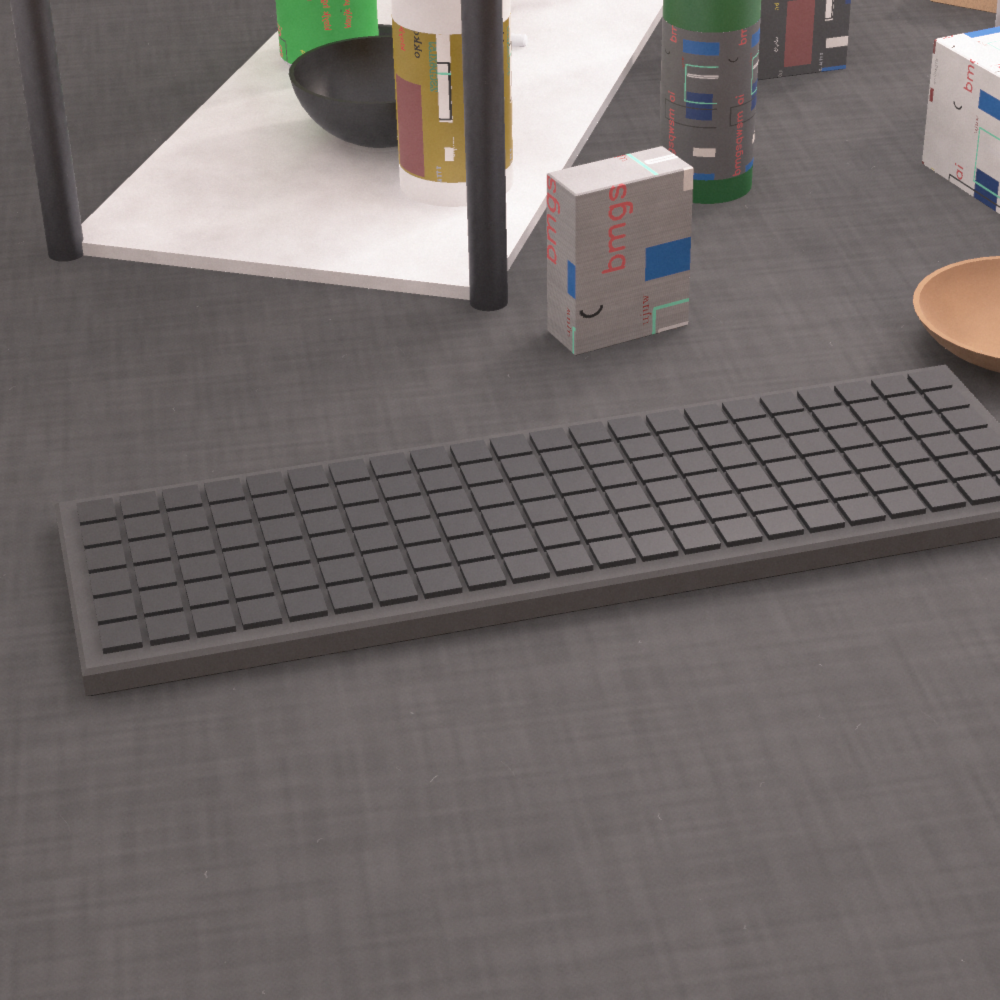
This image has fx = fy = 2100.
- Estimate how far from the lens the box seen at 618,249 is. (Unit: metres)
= 1.050
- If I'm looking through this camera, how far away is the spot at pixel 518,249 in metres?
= 1.169
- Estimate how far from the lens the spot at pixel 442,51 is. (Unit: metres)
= 1.153
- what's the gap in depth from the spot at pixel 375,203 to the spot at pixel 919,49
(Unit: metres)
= 0.205
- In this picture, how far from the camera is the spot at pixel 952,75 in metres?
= 1.208
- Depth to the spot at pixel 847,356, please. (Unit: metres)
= 1.066
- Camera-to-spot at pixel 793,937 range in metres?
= 0.726
